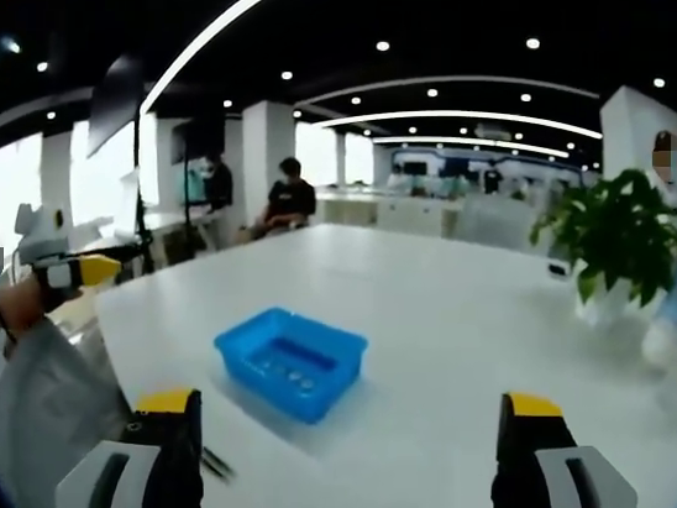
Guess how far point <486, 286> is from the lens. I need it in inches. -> 23.0 in
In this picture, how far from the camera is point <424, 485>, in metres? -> 0.156 m
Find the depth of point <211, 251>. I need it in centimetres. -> 229.3 cm
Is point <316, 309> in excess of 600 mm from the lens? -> no
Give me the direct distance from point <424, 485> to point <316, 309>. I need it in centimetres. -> 37.4 cm
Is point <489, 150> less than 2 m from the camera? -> no
